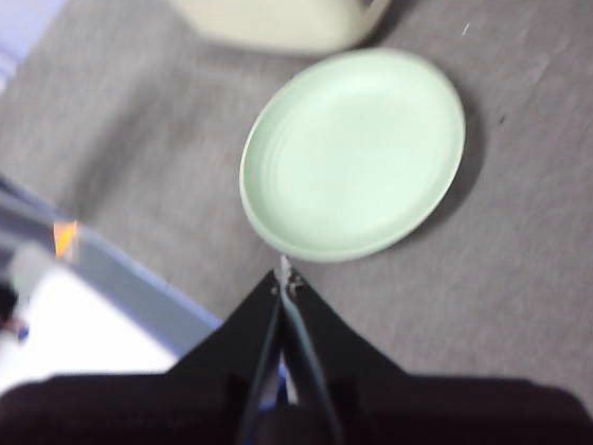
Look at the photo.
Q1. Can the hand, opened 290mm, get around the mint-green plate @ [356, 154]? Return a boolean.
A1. True

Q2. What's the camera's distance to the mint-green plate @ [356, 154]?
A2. Around 422mm

